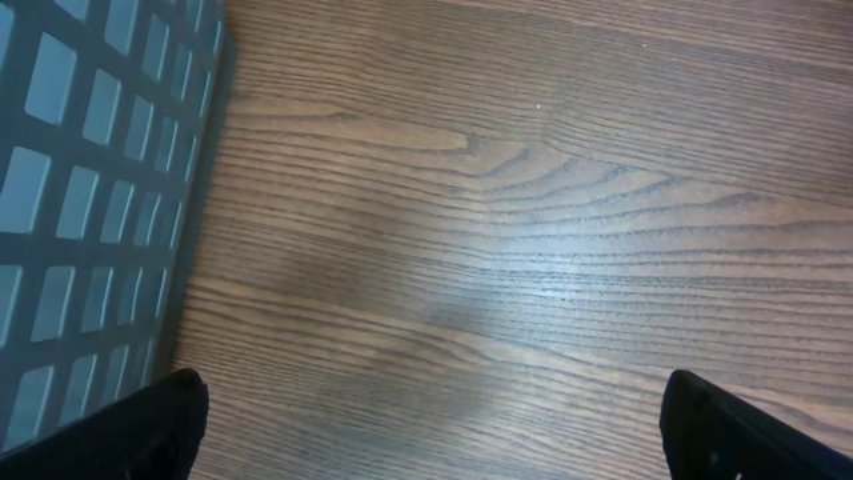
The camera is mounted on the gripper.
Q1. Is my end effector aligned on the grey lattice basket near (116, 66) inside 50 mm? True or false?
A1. False

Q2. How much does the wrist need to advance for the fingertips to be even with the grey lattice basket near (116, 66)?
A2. 10.4 cm

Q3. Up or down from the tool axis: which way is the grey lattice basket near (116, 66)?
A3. Up

